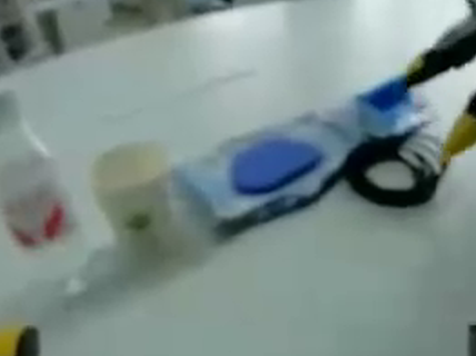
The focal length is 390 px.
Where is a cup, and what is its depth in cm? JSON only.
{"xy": [129, 175], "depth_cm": 30.3}
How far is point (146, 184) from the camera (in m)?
0.287
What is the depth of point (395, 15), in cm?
112.5
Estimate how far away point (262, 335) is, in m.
0.254
